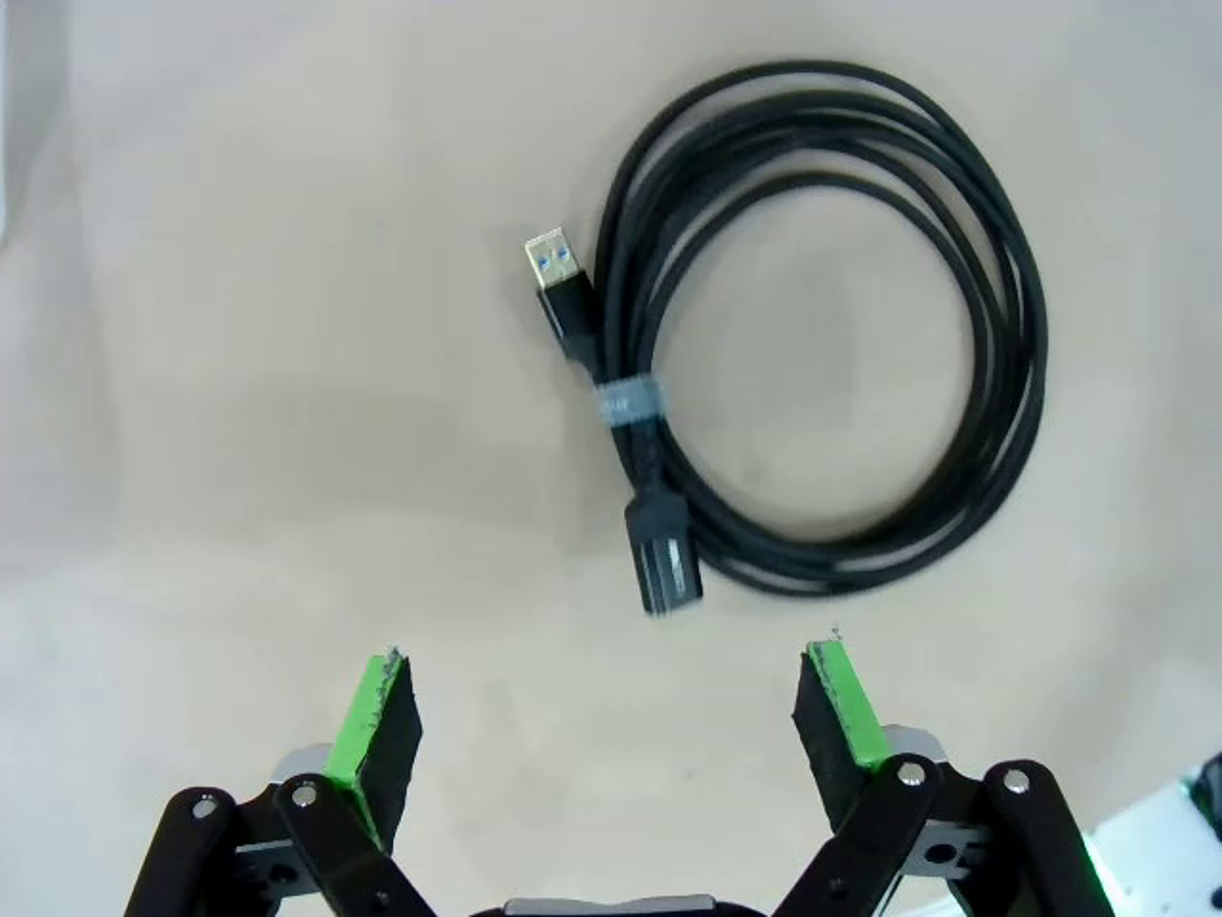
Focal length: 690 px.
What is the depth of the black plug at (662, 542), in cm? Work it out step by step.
Real size ≈ 3.4 cm
Edge pixels: (651, 485), (675, 607)
Apparent size = √((675 − 651)² + (607 − 485)²) = 124 px
Depth = focal length × real size ÷ apparent size = 690 × 3.4 ÷ 124 = 18.9 cm
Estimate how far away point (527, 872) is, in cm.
24.4
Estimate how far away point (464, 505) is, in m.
0.20
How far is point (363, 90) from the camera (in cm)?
16.7
